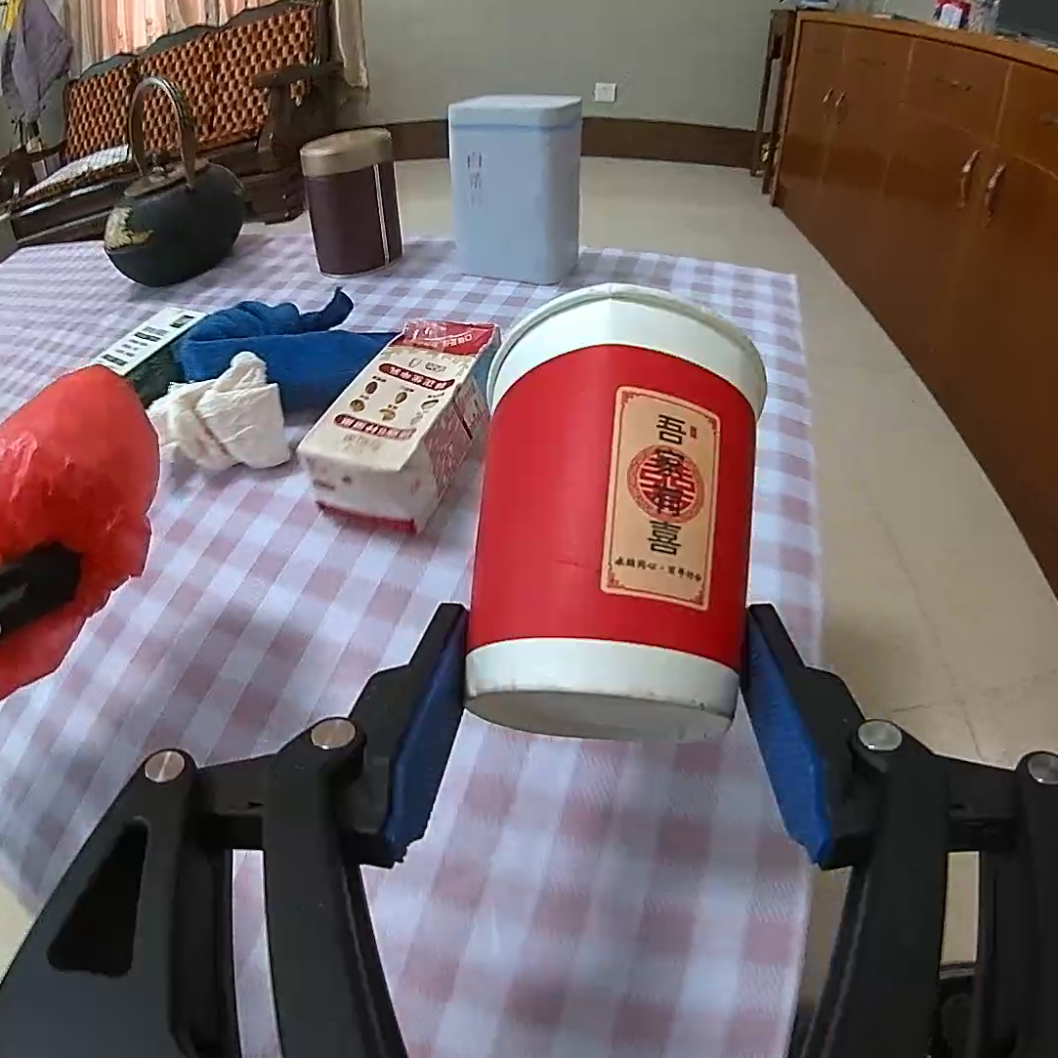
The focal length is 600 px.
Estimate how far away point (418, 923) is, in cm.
12.1
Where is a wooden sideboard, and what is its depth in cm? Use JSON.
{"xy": [984, 209], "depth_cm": 87.6}
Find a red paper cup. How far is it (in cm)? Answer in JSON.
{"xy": [609, 574], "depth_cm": 9.1}
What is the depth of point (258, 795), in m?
0.065
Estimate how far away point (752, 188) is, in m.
2.162
